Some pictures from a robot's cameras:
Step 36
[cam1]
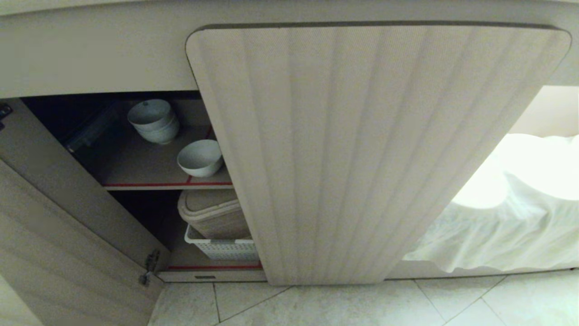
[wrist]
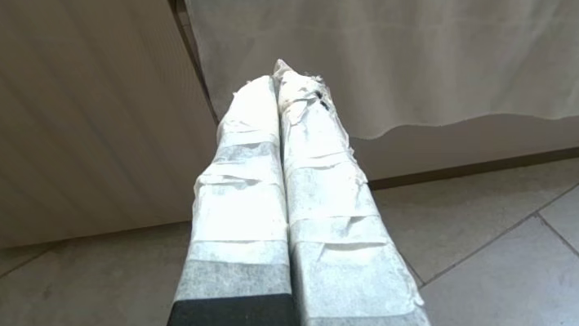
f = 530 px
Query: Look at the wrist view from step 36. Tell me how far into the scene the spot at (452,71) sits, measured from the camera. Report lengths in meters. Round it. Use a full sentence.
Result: Measured from the camera, the spot at (452,71) is 0.50 metres away.
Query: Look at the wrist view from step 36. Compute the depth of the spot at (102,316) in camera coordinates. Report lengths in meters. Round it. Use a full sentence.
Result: The spot at (102,316) lies at roughly 0.71 metres from the camera.
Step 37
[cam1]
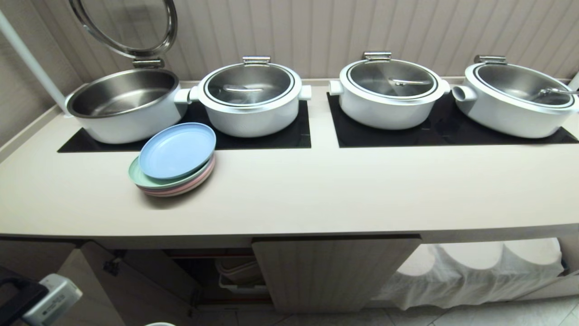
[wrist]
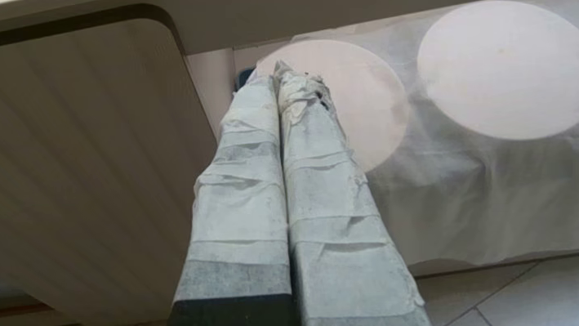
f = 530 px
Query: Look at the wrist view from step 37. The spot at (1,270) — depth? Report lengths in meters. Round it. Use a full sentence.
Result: The spot at (1,270) is at a depth of 0.75 metres.
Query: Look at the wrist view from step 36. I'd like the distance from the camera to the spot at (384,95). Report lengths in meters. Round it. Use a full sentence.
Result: The scene depth at the spot at (384,95) is 0.51 metres.
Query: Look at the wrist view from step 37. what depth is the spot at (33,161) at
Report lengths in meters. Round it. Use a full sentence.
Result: From the lens, the spot at (33,161) is about 0.51 metres away.
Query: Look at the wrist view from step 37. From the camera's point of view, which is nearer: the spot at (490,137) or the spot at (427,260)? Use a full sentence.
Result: Looking at the spot at (490,137) and the spot at (427,260), the camera sits closer to the spot at (490,137).
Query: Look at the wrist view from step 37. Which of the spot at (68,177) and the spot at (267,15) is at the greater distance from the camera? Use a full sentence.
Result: Comparing the spot at (68,177) with the spot at (267,15), the object at greater depth is the spot at (68,177).
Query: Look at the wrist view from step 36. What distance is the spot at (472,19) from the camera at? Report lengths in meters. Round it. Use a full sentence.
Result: The distance between the lens and the spot at (472,19) is 0.45 metres.
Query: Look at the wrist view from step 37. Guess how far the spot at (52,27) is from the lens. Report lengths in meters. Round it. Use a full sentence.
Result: The camera sees the spot at (52,27) at a depth of 0.36 metres.
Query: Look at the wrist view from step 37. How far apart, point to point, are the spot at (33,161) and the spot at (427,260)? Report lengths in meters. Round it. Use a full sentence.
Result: In the real scene, the spot at (33,161) and the spot at (427,260) are separated by 0.66 metres, point to point.
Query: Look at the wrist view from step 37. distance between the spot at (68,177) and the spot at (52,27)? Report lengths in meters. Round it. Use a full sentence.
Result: distance from the spot at (68,177) to the spot at (52,27) is roughly 0.22 metres
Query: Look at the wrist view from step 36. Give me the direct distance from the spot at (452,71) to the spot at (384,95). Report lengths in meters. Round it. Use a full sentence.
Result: Measured point to point, the spot at (452,71) and the spot at (384,95) are 0.06 metres apart.
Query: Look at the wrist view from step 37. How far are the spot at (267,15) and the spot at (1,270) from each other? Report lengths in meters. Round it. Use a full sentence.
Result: The vector from the spot at (267,15) to the spot at (1,270) has a length of 0.61 metres.
